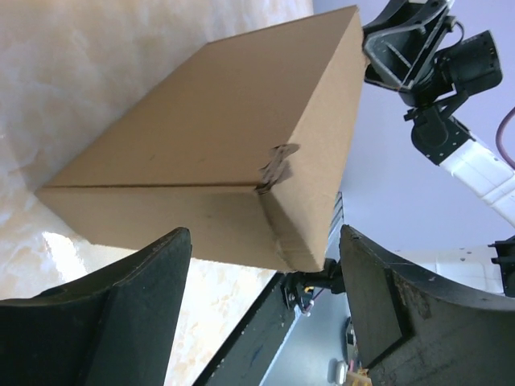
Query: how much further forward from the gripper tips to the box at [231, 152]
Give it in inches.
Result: 1.7 inches
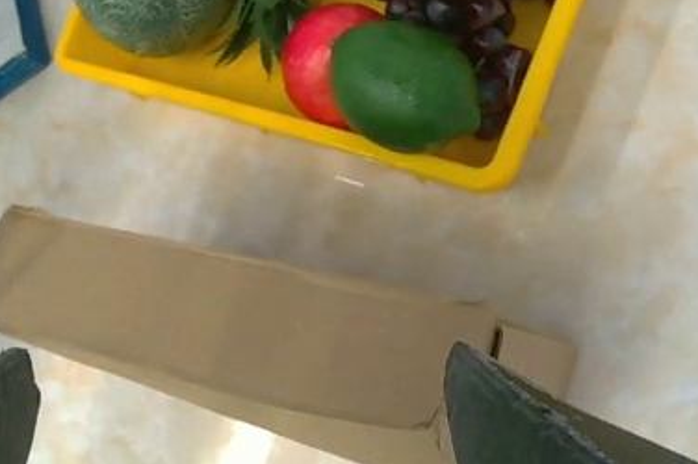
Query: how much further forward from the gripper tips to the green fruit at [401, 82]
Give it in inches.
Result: 8.8 inches
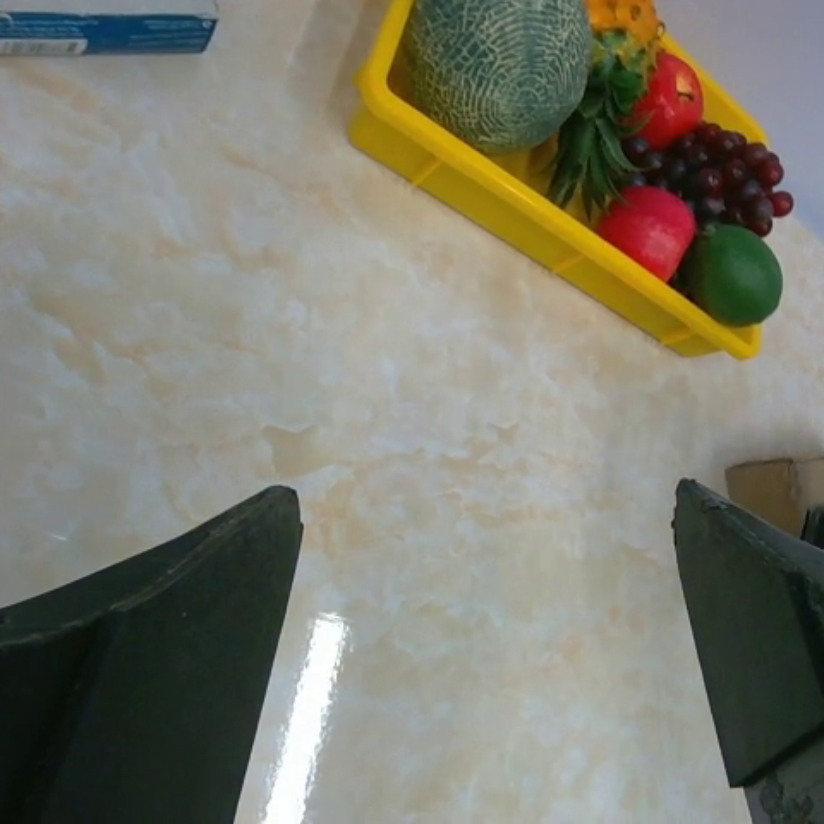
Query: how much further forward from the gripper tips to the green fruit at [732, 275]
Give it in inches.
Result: 12.1 inches
